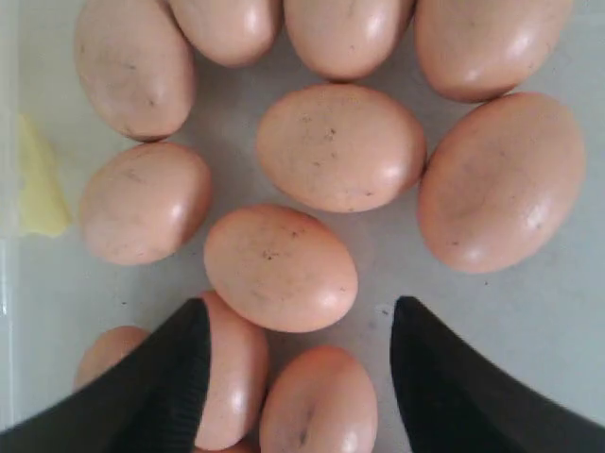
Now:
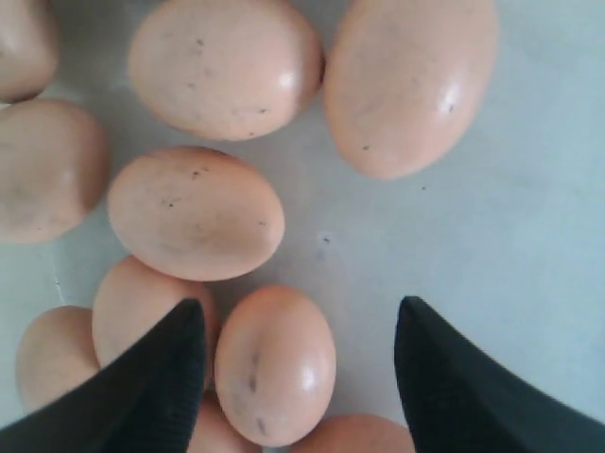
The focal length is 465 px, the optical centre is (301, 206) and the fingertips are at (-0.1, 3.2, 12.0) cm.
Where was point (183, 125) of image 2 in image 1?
[296, 192]
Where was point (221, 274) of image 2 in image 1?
[294, 327]
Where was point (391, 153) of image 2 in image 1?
[476, 252]
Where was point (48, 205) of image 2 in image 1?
[155, 235]
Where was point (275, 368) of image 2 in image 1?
[325, 426]
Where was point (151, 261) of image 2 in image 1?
[234, 303]
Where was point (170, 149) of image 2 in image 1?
[273, 208]
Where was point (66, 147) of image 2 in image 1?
[183, 188]
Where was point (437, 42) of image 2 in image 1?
[536, 171]
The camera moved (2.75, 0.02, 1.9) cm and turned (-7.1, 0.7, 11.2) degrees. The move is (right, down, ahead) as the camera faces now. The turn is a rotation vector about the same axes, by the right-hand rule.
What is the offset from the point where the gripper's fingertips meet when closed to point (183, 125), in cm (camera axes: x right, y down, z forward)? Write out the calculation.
Same point in image 1: (296, 192)
Lens distortion: small
Corrected for the turn = (296, 192) rotated by (7.1, -0.7, -11.2) degrees = (282, 136)
Disparity in x = 282 - 183 = 99 px
Pixels from centre = 282 - 301 = -19 px
Depth = (focal length * move right - pixels from centre * move ahead) / disparity = (465 * 2.75 - (-19) * 1.9) / 99 = (1278.75 - (-36.1)) / 99 = 1314.85 / 99 = 13.3 cm
Right of the camera = (x - centre x) * depth / focal length = (183 - 301) * 13.3 / 465 = -3.4 cm
Down from the camera = (y - centre y) * depth / focal length = (125 - 206) * 13.3 / 465 = -2.3 cm
Offset = (right, down, depth) - fingertips = (-3.4, -2.3, 13.3) - (-0.1, 3.2, 12.0) = (-3.3, -5.5, 1.3) cm
Between the fingers? no
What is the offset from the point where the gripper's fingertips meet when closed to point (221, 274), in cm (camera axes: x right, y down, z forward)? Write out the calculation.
Same point in image 1: (294, 327)
Lens distortion: small
Corrected for the turn = (294, 327) rotated by (7.1, -0.7, -11.2) degrees = (306, 267)
Disparity in x = 306 - 221 = 85 px
Pixels from centre = 306 - 301 = 5 px
Depth = (focal length * move right - pixels from centre * move ahead) / disparity = (465 * 2.75 - 5 * 1.9) / 85 = (1278.75 - 9.5) / 85 = 1269.25 / 85 = 14.9 cm
Right of the camera = (x - centre x) * depth / focal length = (221 - 301) * 14.9 / 465 = -2.6 cm
Down from the camera = (y - centre y) * depth / focal length = (274 - 206) * 14.9 / 465 = 2.2 cm
Offset = (right, down, depth) - fingertips = (-2.6, 2.2, 14.9) - (-0.1, 3.2, 12.0) = (-2.5, -1.0, 2.9) cm
Between the fingers? no
